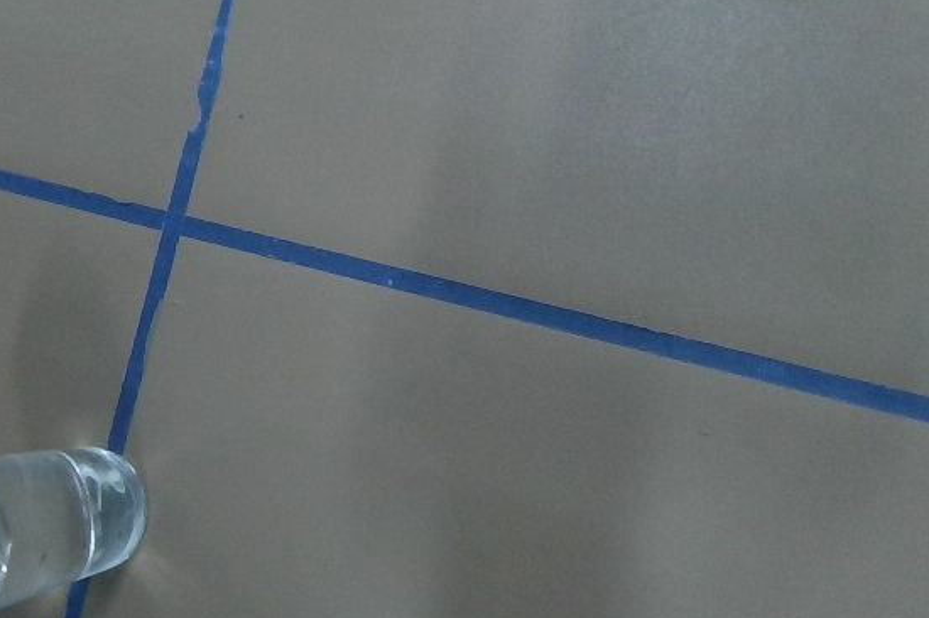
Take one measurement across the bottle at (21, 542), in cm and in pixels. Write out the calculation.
True size ≈ 5.7 cm
Opposite edges: (12, 454), (28, 597)
Size in the image = √((28 - 12)² + (597 - 454)²) = 144 px
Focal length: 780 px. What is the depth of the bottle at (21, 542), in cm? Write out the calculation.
Distance from the camera = focal length × true size / size in the image = 780 × 5.7 / 144 = 30.9 cm
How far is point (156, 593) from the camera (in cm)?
37.4
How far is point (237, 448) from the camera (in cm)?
36.9
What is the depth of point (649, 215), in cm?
33.5
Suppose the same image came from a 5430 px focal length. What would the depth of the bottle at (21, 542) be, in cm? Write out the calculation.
Distance from the camera = focal length × true size / size in the image = 5430 × 5.7 / 144 = 214.9 cm
